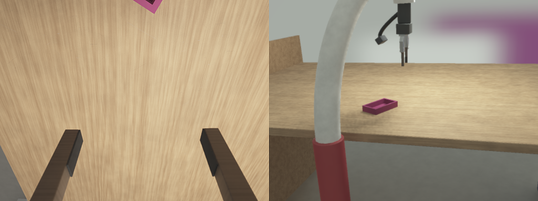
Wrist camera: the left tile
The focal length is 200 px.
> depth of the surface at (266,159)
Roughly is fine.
36 centimeters
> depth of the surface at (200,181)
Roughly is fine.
40 centimeters
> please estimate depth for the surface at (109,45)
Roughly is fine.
25 centimeters
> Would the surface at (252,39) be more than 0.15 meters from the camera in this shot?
yes
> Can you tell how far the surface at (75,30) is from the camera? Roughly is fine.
24 centimeters
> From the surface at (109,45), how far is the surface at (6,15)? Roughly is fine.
13 centimeters
